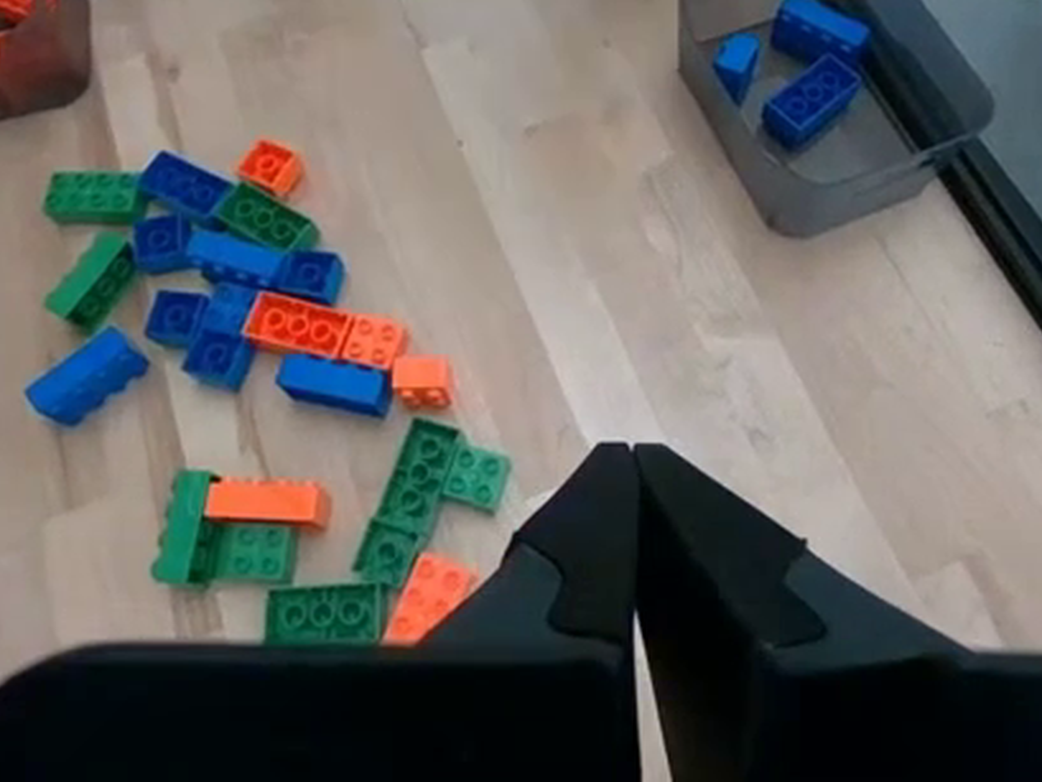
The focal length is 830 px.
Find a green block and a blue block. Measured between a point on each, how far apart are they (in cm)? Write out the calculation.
Green block: pixel (332, 615), depth ≈ 45.9 cm
Blue block: pixel (105, 362), depth ≈ 50.6 cm
Difference in the image plane ≈ 20.6 cm
Depth difference = 50.6 − 45.9 = 4.7 cm
Distance = √(difference in the image plane² + depth difference²) = √(20.6² + 4.7²) = 21.1 cm
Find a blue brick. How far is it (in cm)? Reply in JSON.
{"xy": [179, 182], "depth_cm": 56.3}
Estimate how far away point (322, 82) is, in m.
0.620
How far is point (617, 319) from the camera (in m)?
0.540
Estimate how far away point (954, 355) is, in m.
0.523
